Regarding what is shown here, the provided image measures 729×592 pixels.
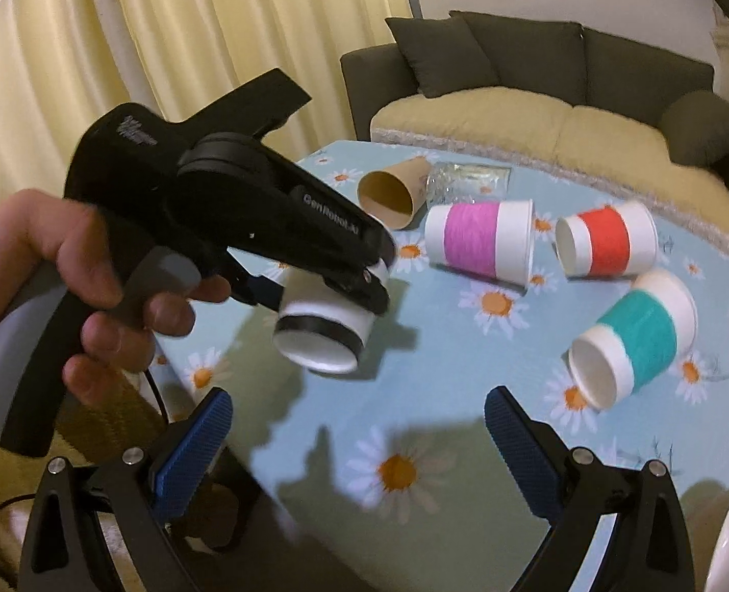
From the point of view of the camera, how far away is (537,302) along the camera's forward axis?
24.0 centimetres

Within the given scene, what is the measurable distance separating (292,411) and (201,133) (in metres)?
0.19

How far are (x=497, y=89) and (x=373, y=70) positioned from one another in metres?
0.44

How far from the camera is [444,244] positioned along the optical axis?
0.25m

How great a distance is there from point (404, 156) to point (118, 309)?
1.629ft

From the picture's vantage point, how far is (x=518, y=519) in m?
0.13

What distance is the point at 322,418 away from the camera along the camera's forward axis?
20.7 centimetres

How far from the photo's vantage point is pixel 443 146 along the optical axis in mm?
764

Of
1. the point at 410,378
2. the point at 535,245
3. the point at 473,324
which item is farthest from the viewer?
the point at 535,245

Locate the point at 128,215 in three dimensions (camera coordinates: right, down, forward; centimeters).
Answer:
(-8.4, -2.9, 8.6)

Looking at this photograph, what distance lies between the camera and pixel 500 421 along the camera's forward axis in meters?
0.10

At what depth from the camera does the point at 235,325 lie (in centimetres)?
28.9

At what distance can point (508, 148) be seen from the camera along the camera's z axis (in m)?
0.65

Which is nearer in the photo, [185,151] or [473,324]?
[185,151]

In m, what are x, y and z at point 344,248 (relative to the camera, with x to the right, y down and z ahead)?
(-0.008, -0.019, 0.124)

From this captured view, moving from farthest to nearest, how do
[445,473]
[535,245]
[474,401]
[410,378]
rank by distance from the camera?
[535,245] > [410,378] > [474,401] > [445,473]

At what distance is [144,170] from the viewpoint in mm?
74

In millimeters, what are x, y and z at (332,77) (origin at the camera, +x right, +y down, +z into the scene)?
(-117, -847, 992)

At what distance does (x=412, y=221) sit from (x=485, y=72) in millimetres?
953

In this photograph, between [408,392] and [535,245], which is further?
[535,245]

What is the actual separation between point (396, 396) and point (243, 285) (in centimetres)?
12.7

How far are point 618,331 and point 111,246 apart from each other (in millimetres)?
255

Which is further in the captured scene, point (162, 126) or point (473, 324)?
point (473, 324)
